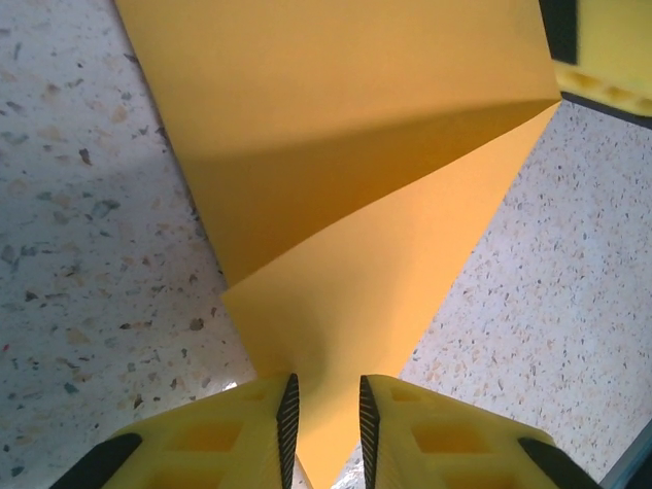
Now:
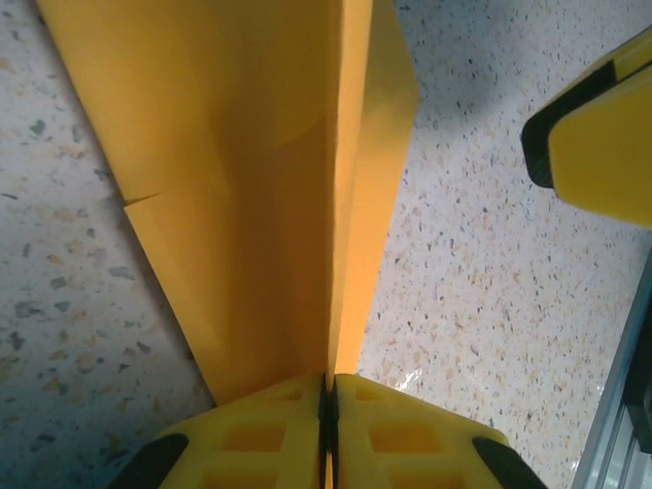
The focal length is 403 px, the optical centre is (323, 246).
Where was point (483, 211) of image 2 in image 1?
[537, 282]
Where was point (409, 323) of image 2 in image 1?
[460, 341]
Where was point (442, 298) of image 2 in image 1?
[488, 333]
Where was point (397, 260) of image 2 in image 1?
[464, 293]
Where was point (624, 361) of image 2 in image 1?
[632, 466]
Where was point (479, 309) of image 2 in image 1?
[513, 355]
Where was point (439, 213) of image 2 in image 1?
[504, 270]
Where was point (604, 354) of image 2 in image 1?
[612, 448]
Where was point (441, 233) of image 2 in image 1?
[501, 285]
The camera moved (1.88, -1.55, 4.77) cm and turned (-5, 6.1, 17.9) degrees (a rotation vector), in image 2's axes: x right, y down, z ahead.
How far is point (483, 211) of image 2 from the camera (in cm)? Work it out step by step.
Same point in image 1: (537, 282)
Lens distortion: small
With the camera's turn undone = (537, 282) rotated by (5, -6.1, -17.9) degrees = (481, 188)
Parallax in y = 188 - 211 = -23 px
Pixels from centre = 188 - 246 = -58 px
Depth = (focal length * move down - pixels from centre * move ahead) / parallax = (403 * (-1.55) - (-58) * 4.77) / (-23) = (-624.65 - (-276.66)) / (-23) = -347.99 / (-23) = 15.1 cm
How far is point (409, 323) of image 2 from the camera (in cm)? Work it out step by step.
Same point in image 1: (460, 341)
Lens distortion: small
With the camera's turn undone = (460, 341) rotated by (5, -6.1, -17.9) degrees = (429, 265)
Parallax in y = 265 - 323 = -58 px
Pixels from centre = 265 - 246 = 19 px
Depth = (focal length * move down - pixels from centre * move ahead) / parallax = (403 * (-1.55) - 19 * 4.77) / (-58) = (-624.65 - 90.63) / (-58) = -715.28 / (-58) = 12.3 cm
